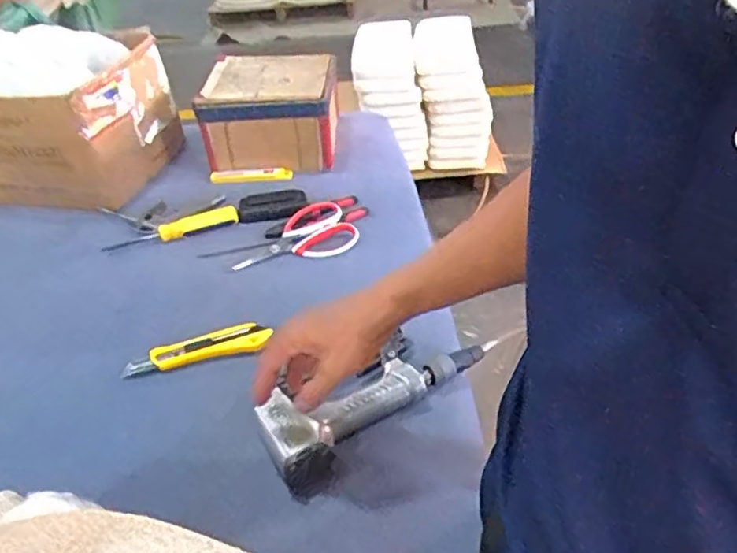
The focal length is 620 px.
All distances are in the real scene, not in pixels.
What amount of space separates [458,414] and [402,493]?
105mm

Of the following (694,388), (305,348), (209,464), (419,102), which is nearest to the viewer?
(694,388)

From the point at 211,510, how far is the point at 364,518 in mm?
143

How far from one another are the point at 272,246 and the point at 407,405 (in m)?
0.337

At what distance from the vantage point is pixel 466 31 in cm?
217.5

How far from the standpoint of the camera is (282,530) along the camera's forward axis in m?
0.548

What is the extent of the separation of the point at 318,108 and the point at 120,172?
0.336m

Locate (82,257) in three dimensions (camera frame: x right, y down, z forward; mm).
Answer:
(-412, -27, 893)

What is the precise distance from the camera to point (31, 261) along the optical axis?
935mm

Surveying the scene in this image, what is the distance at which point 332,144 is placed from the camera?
3.380ft

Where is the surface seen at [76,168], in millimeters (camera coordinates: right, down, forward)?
(-454, -168, 965)

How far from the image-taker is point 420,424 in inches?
24.90

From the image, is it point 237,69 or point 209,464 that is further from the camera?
point 237,69

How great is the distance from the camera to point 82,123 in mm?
862

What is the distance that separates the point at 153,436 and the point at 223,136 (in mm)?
520

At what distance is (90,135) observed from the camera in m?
0.890

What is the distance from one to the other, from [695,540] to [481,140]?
2.105 m

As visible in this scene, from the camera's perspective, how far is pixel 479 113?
213.2 cm

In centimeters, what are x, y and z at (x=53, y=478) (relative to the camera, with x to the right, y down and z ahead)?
(-31.2, 20.0, 61.4)

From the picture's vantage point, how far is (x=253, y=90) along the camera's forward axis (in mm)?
980

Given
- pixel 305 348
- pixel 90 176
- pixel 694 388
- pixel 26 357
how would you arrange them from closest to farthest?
pixel 694 388 → pixel 305 348 → pixel 26 357 → pixel 90 176

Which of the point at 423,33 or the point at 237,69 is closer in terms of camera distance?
the point at 237,69
